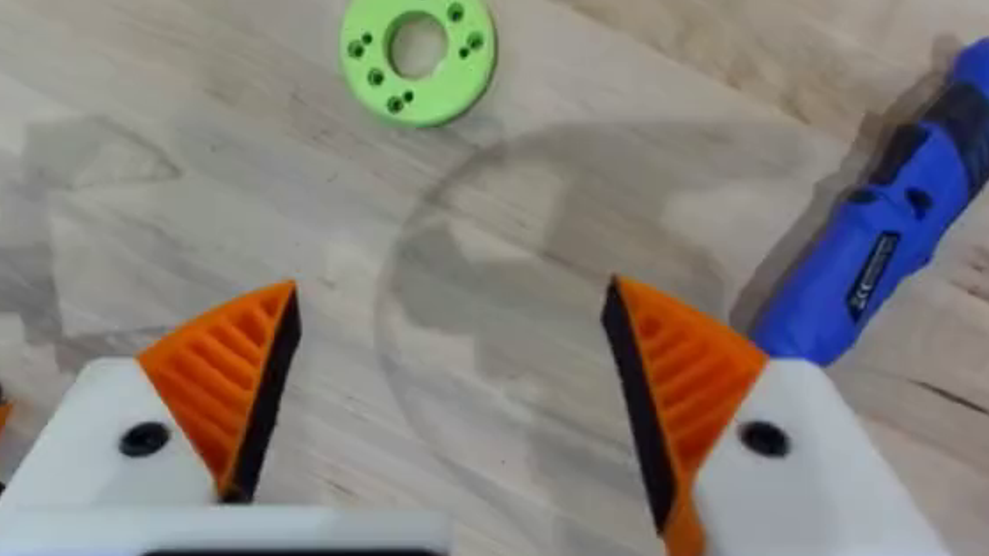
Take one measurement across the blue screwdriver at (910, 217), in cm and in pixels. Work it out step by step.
Physical size ≈ 4.7 cm
Opposite edges: (866, 184), (939, 240)
Size in the image = √((939 - 866)² + (240 - 184)²) = 92 px
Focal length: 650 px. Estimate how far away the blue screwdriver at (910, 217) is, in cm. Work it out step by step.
Depth = focal length · physical size / size in the image = 650 · 4.7 / 92 = 33.2 cm
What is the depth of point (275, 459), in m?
0.442
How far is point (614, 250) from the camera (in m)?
0.397
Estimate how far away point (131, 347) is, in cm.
44.2
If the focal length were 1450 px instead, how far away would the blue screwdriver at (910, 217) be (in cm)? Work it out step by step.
Depth = focal length · physical size / size in the image = 1450 · 4.7 / 92 = 74.1 cm
